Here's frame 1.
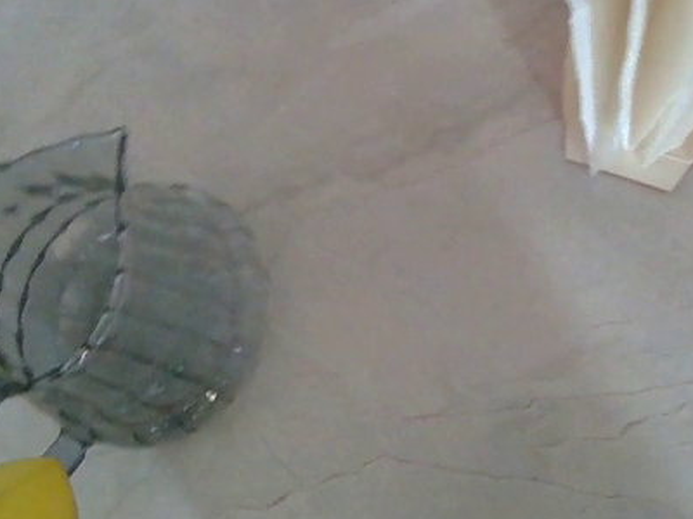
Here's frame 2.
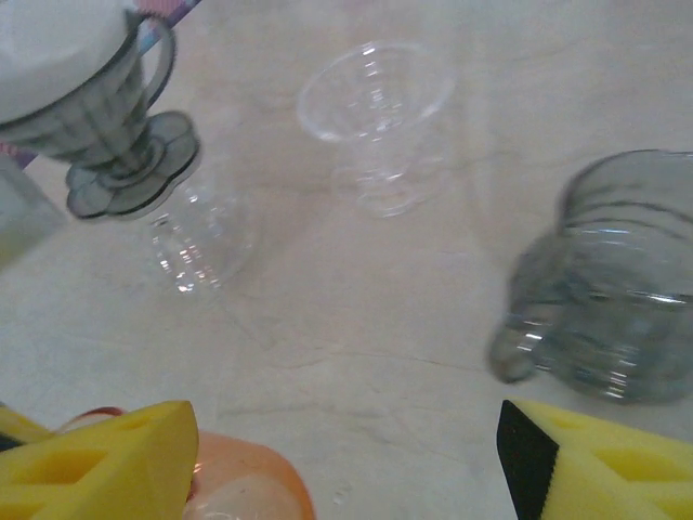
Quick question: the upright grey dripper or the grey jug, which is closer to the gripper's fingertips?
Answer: grey jug
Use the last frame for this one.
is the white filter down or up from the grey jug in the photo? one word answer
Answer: up
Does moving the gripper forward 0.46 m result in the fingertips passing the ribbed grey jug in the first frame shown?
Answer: yes
